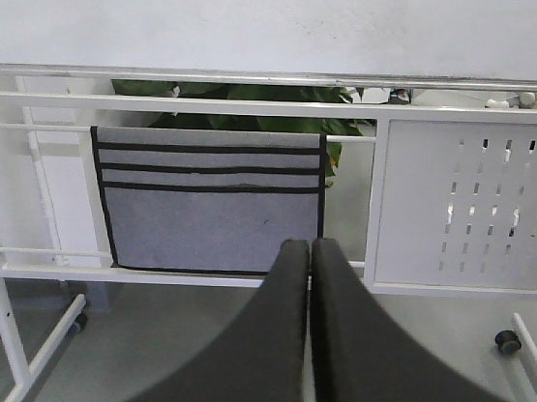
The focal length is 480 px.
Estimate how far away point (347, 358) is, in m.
0.068
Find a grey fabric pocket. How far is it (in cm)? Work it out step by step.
Location: (196, 199)
Opposite edges: (100, 197), (324, 205)
Span in pixels = √((324 − 100)² + (205 − 197)²) = 224 px
True span ≈ 41.1 cm
Distance = focal length × true span ÷ span in pixels = 480 × 41.1 ÷ 224 = 88.1 cm
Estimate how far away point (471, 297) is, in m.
0.940
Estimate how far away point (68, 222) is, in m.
1.337
